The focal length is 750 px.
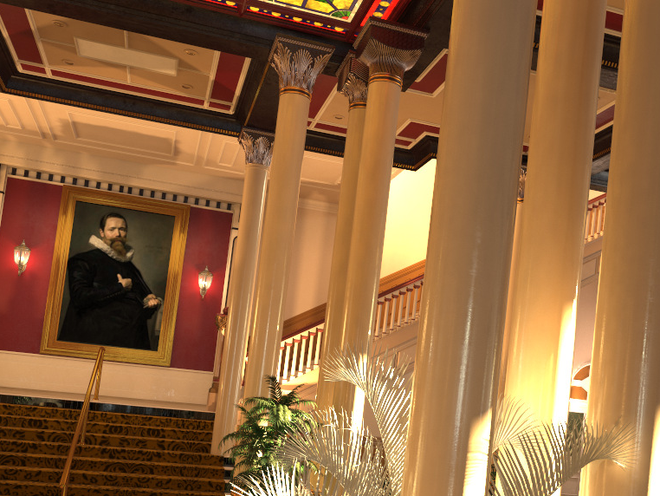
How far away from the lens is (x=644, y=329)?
307 centimetres

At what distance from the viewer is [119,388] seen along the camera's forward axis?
1557 cm

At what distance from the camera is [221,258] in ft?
54.2

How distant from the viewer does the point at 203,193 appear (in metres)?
16.3

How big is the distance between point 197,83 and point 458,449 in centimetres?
933

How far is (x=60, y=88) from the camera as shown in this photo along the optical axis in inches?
466

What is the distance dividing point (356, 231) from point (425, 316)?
197 inches

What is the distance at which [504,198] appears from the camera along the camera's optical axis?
3.00m

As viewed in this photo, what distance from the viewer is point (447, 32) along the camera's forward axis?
825 cm

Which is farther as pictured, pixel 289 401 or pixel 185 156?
pixel 185 156

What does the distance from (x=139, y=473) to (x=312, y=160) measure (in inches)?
264

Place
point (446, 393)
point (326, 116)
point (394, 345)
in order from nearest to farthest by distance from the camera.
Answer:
point (446, 393), point (326, 116), point (394, 345)

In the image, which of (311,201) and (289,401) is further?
(311,201)

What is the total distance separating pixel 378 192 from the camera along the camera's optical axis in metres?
8.00

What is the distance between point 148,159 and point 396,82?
8.61m

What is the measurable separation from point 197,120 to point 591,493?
402 inches

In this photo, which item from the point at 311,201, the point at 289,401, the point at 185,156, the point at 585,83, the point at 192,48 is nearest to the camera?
the point at 585,83

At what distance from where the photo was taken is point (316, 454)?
3.26 m

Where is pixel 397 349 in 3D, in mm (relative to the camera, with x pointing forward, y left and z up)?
(13388, -1253, -1826)

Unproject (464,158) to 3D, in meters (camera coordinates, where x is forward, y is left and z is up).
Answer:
(3.03, -0.53, 0.35)

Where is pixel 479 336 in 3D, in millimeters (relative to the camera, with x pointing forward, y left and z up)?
(2874, -585, -339)

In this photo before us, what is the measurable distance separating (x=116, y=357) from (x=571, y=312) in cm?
1313

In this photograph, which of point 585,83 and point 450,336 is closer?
point 450,336
